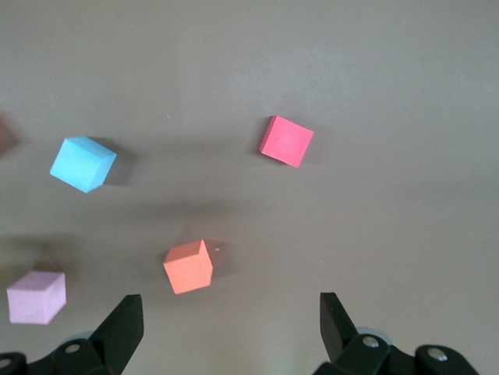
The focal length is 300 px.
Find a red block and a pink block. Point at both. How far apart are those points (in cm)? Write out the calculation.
Red block: at (188, 265), depth: about 49.7 cm
Pink block: at (37, 296), depth: about 49.9 cm
Difference in the image plane: about 26.0 cm
Depth difference = 49.9 - 49.7 = 0.2 cm
Straight-line distance = sqrt(difference in the image plane^2 + depth difference^2) = sqrt(26.0^2 + 0.2^2) = 26.0 cm
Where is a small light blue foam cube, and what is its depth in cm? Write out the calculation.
Pixel: (83, 162)
Edges: (71, 185), (94, 141)
Size in pixels = sqrt((94 - 71)^2 + (185 - 141)^2) = 50 px
Physical size: about 8.0 cm
Distance = focal length * physical size / size in pixels = 300 * 8.0 / 50 = 48.0 cm
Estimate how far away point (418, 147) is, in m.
0.518
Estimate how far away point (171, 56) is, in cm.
47.1
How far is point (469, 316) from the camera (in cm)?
60.9
